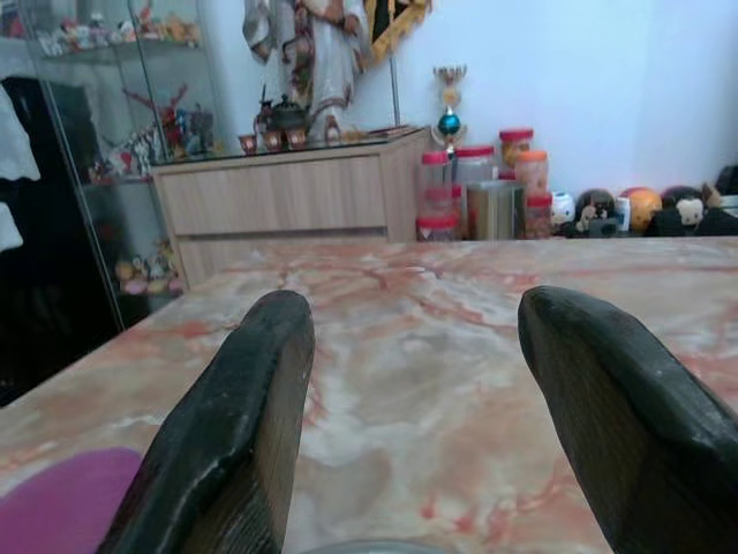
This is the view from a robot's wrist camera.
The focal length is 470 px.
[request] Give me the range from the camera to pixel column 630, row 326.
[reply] 75mm
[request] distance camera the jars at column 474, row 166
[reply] 1318mm
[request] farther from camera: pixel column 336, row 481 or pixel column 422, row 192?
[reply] pixel column 422, row 192
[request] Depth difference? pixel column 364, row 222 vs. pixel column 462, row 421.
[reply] 641mm
